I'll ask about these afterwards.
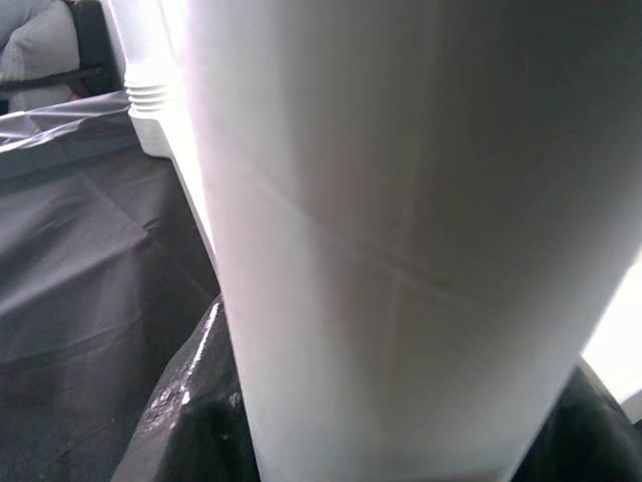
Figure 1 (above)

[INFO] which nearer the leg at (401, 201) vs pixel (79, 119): leg at (401, 201)
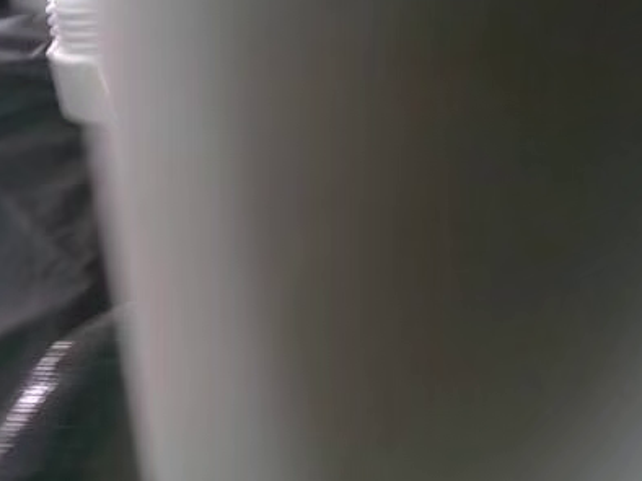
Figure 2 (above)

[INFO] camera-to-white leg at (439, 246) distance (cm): 5
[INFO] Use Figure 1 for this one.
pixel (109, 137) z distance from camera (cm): 38
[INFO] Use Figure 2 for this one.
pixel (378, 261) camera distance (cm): 5
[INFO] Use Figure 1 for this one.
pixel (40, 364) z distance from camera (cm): 19
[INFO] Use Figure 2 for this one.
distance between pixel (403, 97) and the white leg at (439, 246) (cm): 1
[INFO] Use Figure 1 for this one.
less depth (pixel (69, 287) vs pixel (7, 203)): pixel (69, 287)
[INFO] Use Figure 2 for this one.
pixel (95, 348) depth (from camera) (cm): 7
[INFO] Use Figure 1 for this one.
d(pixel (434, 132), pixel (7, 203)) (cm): 35
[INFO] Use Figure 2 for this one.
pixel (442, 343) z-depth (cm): 5
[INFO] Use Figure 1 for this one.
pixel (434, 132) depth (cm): 4
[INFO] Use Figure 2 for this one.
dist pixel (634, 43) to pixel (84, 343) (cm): 6
